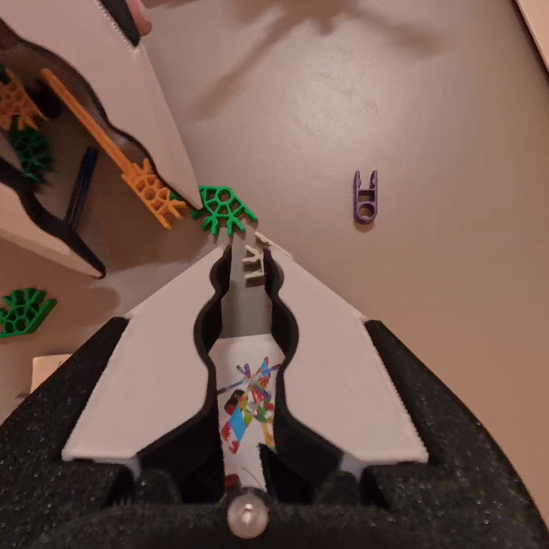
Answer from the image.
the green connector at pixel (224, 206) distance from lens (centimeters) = 17.4
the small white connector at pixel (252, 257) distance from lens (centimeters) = 16.8
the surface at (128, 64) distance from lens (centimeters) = 11.3
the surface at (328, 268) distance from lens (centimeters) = 16.7
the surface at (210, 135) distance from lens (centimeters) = 18.1
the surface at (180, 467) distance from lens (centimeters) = 6.8
